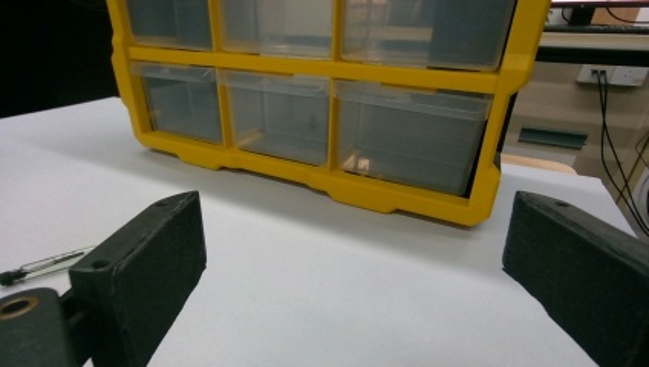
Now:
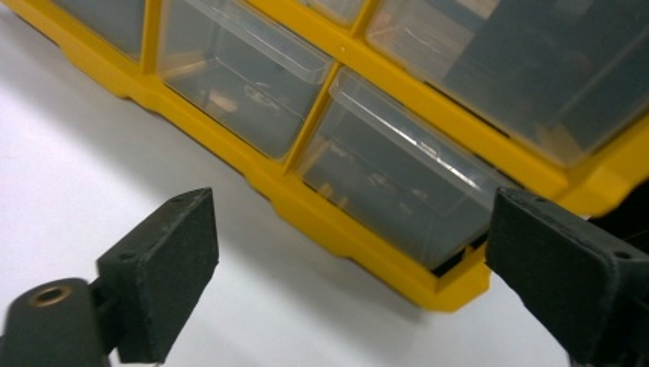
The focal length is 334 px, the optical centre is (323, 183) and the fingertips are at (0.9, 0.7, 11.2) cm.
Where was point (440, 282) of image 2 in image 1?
[469, 198]
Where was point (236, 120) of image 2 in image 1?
[288, 151]
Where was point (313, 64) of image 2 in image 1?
[318, 86]
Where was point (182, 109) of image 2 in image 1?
[254, 159]
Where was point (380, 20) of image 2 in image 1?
[347, 48]
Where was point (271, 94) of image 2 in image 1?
[308, 135]
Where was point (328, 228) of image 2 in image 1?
[374, 193]
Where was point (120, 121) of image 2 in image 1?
[220, 180]
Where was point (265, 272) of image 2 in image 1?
[341, 234]
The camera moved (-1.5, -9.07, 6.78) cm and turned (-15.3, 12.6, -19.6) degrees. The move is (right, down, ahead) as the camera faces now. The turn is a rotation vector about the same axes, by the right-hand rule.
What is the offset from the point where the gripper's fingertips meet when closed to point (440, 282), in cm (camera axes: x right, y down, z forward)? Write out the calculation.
Same point in image 1: (469, 198)
Lens distortion: small
With the camera's turn undone = (469, 198) rotated by (15.3, -12.6, 19.6) degrees = (392, 145)
Shift in y = 145 - 282 = -137 px
Pixels from centre = 145 - 183 = -38 px
Depth = (focal length * move down - pixels from centre * move ahead) / shift = (334 * (-9.07) - (-38) * 6.78) / (-137) = (-3029.38 - (-257.64)) / (-137) = -2771.74 / (-137) = 20.2 cm
Right of the camera = (x - centre x) * depth / focal length = (440 - 323) * 20.2 / 334 = 7.1 cm
Down from the camera = (y - centre y) * depth / focal length = (282 - 183) * 20.2 / 334 = 6.0 cm
From the fingertips = (right, down, depth) - fingertips = (7.1, 6.0, 20.2) - (0.9, 0.7, 11.2) = (6.2, 5.3, 9.0) cm
Between the fingers? no
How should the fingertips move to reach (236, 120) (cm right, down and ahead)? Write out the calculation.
Same point in image 1: (288, 151)
Lens distortion: small
With the camera's turn undone = (288, 151) rotated by (15.3, -12.6, 19.6) degrees = (238, 29)
Shift in y = 29 - 120 = -91 px
Pixels from centre = 29 - 183 = -154 px
Depth = (focal length * move down - pixels from centre * move ahead) / shift = (334 * (-9.07) - (-154) * 6.78) / (-91) = (-3029.38 - (-1044.12)) / (-91) = -1985.26 / (-91) = 21.8 cm
Right of the camera = (x - centre x) * depth / focal length = (236 - 323) * 21.8 / 334 = -5.7 cm
Down from the camera = (y - centre y) * depth / focal length = (120 - 183) * 21.8 / 334 = -4.1 cm
From the fingertips = (right, down, depth) - fingertips = (-5.7, -4.1, 21.8) - (0.9, 0.7, 11.2) = (-6.6, -4.8, 10.6) cm
Between the fingers? no
